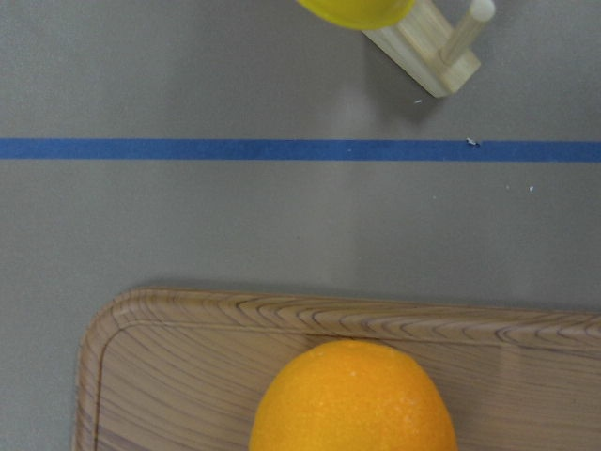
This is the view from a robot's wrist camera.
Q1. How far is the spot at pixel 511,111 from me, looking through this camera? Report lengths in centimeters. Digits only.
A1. 20.9

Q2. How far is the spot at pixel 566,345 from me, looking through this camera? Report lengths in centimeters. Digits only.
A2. 19.3

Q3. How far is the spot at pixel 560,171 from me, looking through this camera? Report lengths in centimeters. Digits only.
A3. 20.9

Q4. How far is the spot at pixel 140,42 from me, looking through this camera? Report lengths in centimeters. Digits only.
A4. 21.2

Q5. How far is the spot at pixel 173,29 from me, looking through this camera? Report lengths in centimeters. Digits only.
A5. 21.2

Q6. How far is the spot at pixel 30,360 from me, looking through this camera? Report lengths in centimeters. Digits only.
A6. 21.0

